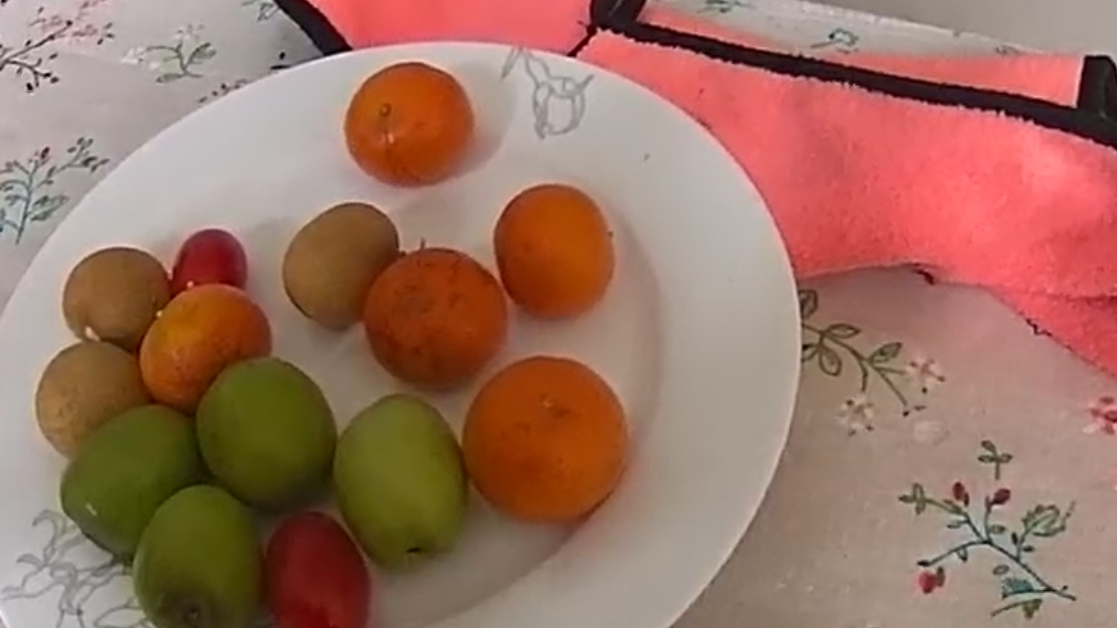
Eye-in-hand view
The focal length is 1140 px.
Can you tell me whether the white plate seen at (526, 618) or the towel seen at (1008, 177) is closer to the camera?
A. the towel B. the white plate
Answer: B
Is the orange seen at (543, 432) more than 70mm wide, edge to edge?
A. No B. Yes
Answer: A
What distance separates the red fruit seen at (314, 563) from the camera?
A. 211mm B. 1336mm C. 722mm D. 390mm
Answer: A
